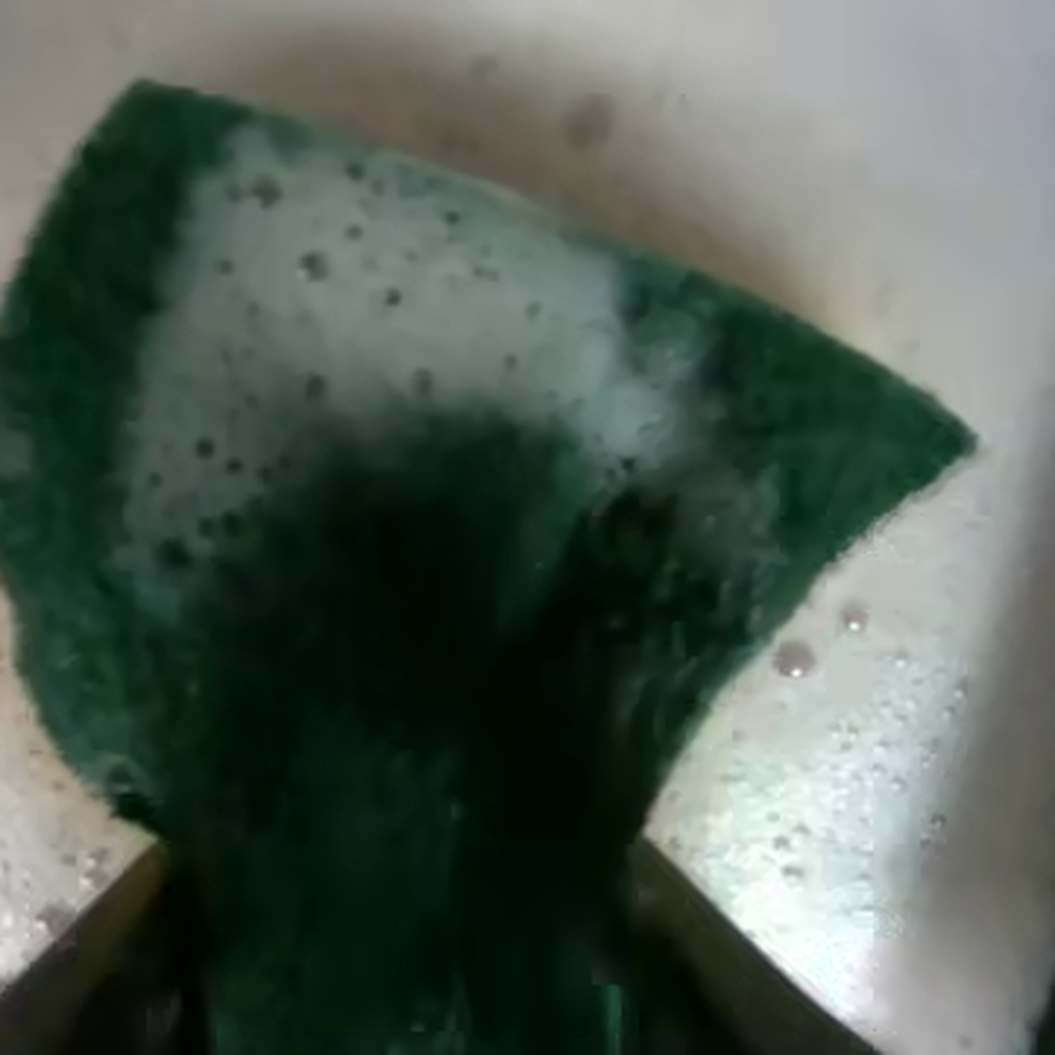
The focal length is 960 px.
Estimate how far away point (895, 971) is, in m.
0.113
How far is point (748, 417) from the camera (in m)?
0.085
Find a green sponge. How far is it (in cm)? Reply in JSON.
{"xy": [405, 499], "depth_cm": 8.3}
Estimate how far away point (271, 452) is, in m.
0.083
